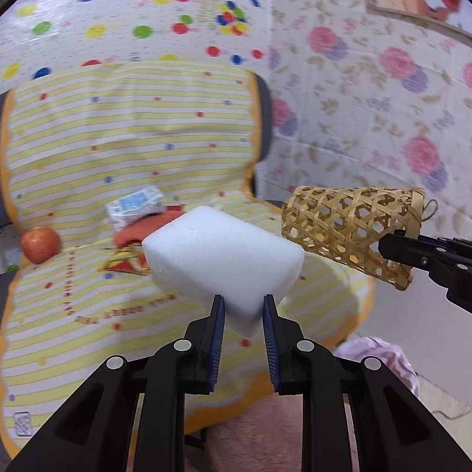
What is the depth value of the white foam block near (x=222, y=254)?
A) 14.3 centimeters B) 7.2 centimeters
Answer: A) 14.3 centimeters
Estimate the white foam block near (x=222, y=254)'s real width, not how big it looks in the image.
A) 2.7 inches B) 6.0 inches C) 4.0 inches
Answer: A) 2.7 inches
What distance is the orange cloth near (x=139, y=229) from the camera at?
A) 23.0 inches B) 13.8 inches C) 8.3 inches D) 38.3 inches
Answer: B) 13.8 inches
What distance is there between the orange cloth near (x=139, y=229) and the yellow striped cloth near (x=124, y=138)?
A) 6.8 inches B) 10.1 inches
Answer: A) 6.8 inches
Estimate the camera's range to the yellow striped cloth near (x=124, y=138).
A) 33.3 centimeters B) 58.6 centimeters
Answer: A) 33.3 centimeters
